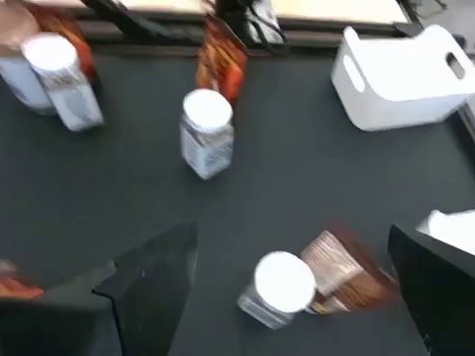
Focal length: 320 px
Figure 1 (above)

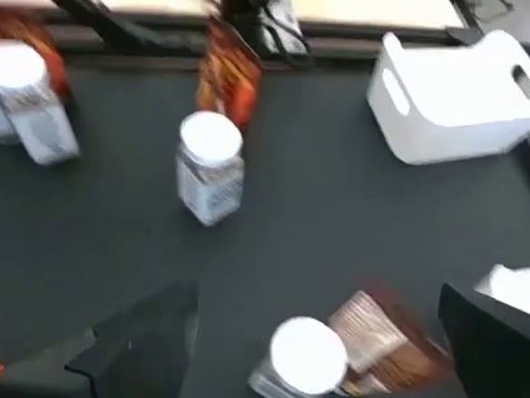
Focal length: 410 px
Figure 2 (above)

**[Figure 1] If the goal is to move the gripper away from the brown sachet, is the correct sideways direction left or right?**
Left.

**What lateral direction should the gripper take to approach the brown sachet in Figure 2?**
Right.

